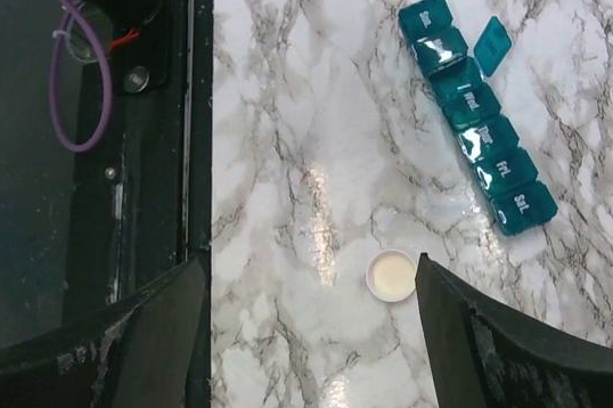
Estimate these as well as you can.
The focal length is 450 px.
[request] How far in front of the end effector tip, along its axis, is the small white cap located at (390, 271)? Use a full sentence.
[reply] The approach-axis offset between the TCP and the small white cap located at (390, 271) is 4.4 in.
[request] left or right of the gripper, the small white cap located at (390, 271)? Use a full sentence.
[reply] For alignment with the small white cap located at (390, 271), the direction of travel is right.
